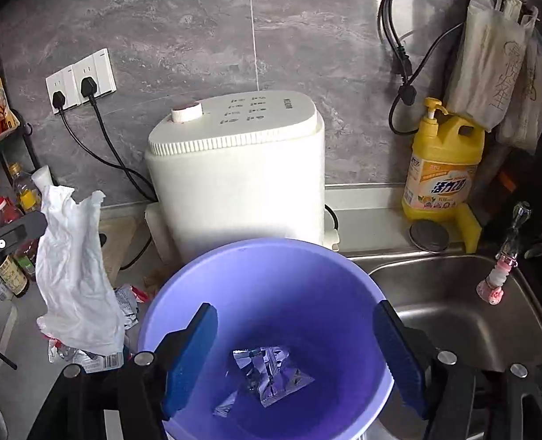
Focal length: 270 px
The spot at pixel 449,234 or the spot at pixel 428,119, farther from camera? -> the spot at pixel 449,234
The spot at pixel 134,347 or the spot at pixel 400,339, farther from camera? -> the spot at pixel 134,347
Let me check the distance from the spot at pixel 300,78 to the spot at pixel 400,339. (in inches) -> 16.4 inches
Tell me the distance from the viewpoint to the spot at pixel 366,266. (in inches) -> 16.9 inches
